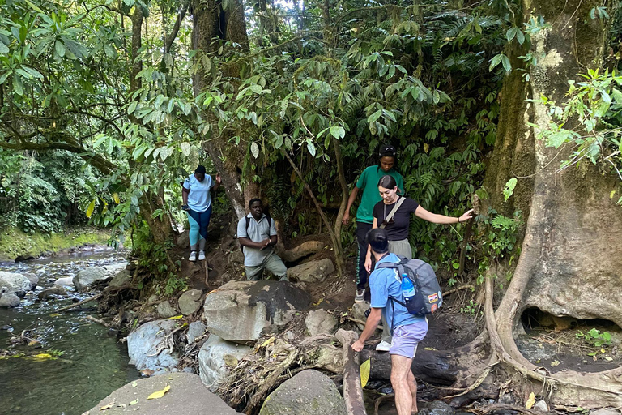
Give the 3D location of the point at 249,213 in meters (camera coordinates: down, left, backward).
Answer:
(0.10, 0.96, -6.53)

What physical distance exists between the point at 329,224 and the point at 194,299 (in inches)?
112

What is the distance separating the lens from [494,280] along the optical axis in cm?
459

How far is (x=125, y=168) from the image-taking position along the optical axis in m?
5.76

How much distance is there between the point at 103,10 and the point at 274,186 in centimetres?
401

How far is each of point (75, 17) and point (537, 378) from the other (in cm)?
587

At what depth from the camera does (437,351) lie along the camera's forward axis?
14.2 feet

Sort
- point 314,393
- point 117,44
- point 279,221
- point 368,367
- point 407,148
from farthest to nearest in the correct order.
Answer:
point 279,221 > point 407,148 > point 117,44 > point 368,367 > point 314,393

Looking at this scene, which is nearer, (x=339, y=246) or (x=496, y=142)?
(x=496, y=142)

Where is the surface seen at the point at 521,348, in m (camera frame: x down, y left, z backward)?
(1.42, -2.13, -4.18)

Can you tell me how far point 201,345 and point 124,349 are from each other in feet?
5.90

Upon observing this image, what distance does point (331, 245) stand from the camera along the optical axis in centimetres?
713

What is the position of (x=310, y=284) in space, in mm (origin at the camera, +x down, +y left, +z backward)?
(1209, 6, -6543)

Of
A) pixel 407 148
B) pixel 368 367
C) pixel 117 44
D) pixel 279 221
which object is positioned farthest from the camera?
pixel 279 221

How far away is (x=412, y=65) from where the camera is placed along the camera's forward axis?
19.7ft

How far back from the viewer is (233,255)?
8.20 metres

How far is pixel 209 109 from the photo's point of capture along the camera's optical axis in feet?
14.6

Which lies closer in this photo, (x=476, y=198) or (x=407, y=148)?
(x=476, y=198)

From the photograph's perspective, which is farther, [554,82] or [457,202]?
[457,202]

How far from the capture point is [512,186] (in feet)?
11.0

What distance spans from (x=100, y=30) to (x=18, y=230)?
1391 centimetres

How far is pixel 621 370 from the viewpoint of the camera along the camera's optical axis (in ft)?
11.6

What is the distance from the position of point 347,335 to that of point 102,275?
9.48 m
